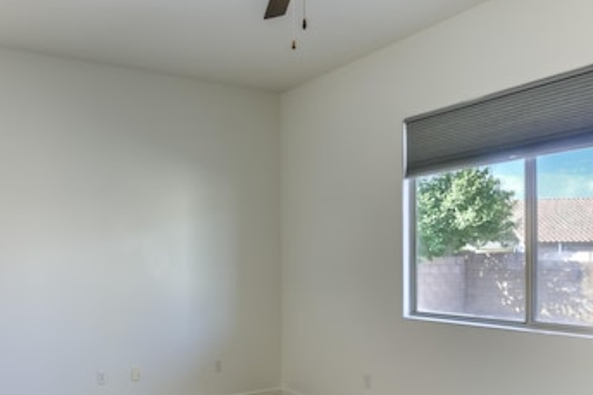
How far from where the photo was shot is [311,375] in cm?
478

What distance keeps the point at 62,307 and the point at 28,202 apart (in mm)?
870

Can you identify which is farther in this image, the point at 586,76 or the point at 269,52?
the point at 269,52

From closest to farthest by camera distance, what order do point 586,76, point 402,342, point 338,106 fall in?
point 586,76, point 402,342, point 338,106

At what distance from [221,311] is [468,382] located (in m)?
2.19

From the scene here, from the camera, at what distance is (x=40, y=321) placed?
379 centimetres

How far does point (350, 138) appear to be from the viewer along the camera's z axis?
4618mm

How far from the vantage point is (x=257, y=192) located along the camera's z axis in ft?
17.0

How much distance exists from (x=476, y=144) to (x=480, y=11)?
0.83 meters

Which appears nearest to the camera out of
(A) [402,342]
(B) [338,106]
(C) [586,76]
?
(C) [586,76]

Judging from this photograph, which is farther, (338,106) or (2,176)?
(338,106)

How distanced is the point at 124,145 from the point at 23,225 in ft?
3.55

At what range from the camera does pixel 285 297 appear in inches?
203

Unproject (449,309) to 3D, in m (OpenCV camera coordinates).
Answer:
(1.06, 0.81, 3.93)

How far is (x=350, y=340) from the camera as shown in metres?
4.42

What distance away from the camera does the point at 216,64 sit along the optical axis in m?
4.56

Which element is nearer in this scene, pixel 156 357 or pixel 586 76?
pixel 586 76

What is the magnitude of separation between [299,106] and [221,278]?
1777mm

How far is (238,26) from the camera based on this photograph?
3.87 meters

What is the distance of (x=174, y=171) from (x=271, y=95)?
4.34 ft

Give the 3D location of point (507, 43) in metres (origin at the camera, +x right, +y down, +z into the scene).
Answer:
(1.25, -0.91, 3.64)

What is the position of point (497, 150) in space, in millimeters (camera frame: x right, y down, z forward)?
(1241, -271, 3688)

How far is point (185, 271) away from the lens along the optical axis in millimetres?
4617
